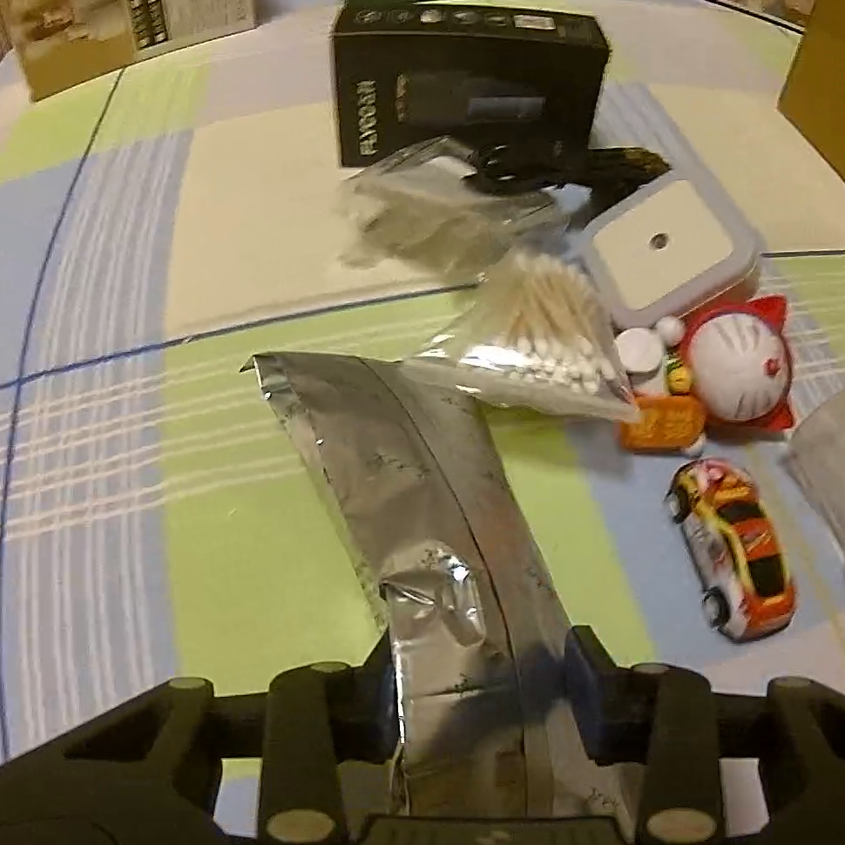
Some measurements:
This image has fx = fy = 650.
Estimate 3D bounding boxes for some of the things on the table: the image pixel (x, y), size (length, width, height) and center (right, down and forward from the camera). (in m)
- toy car: [749, 593], [0.063, 0.027, 0.023], [0.101, 0.042, 0.197] m

